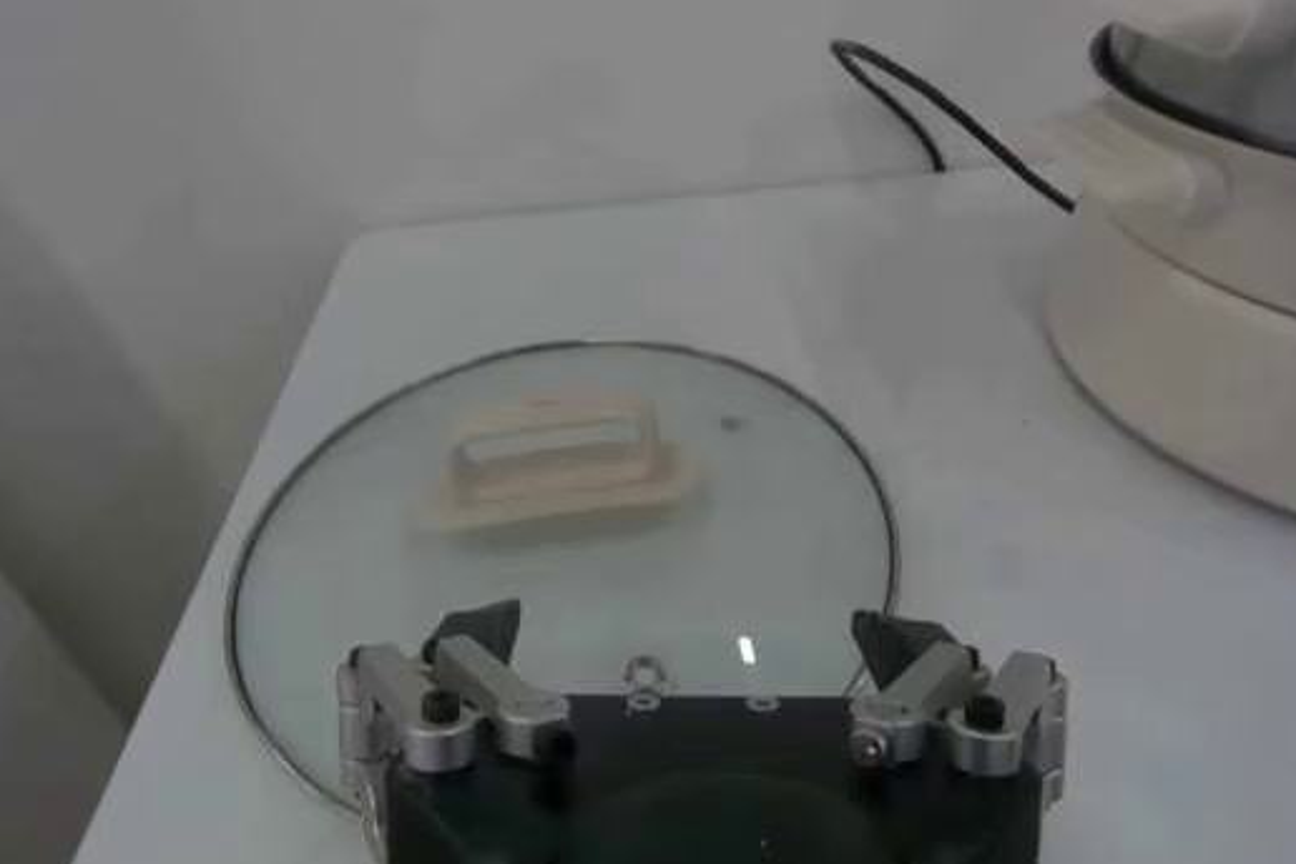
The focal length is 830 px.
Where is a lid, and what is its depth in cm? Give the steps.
Position in the image: (616, 480)
Edge pixels: (229, 620), (876, 478)
Size in the image = sqrt((876 - 229)^2 + (620 - 478)^2) = 662 px
Actual size: about 28.0 cm
Depth = focal length * actual size / size in the image = 830 * 28.0 / 662 = 35.1 cm
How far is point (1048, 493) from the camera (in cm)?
36.5
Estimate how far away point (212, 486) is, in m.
0.716
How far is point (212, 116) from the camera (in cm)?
54.5
